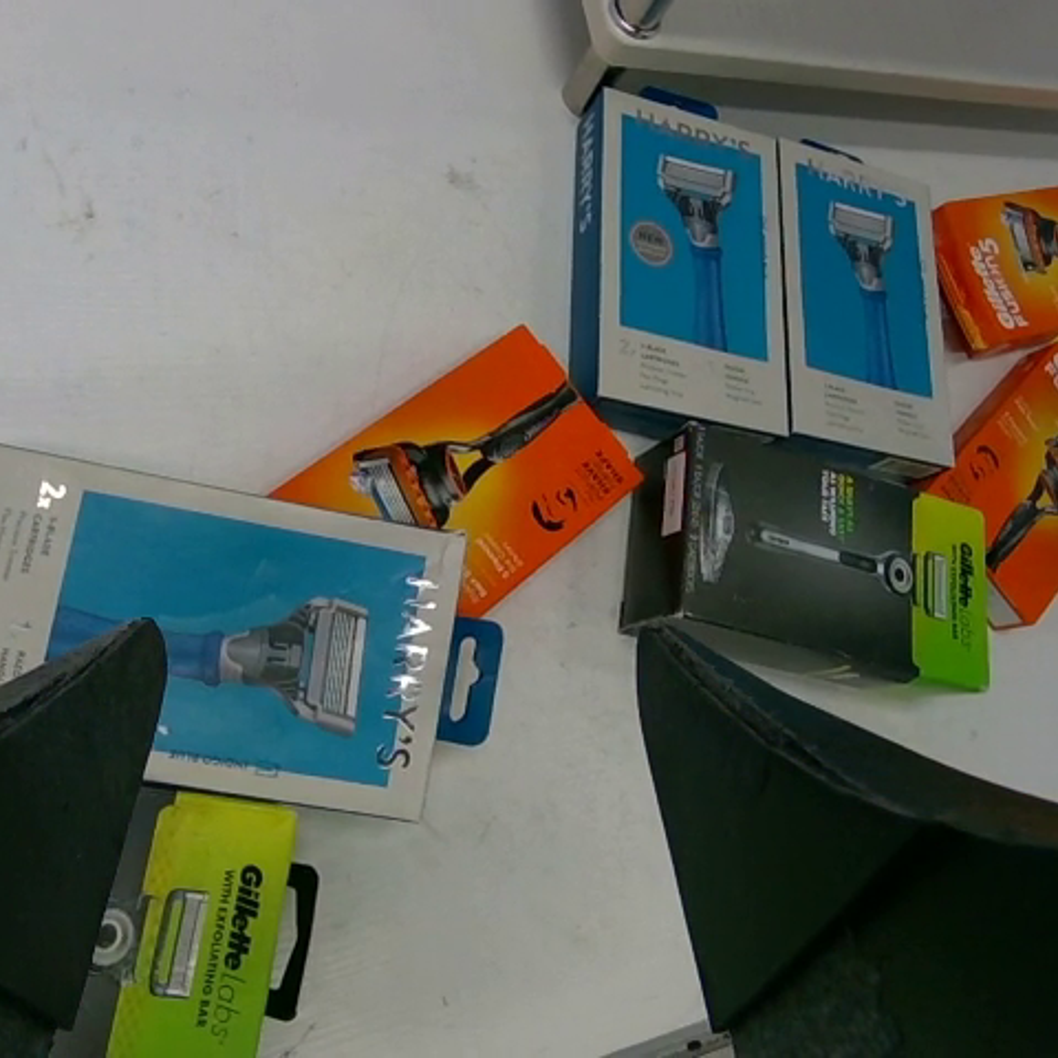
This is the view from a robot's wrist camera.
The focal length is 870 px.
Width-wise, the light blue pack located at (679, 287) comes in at 11.7 centimeters.
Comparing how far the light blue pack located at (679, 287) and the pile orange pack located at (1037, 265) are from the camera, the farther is the pile orange pack.
